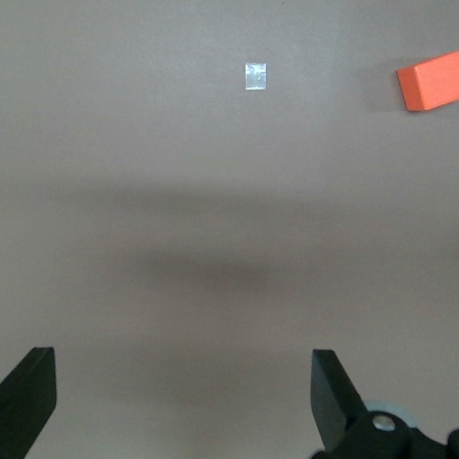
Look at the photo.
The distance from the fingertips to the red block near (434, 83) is seventeen inches.
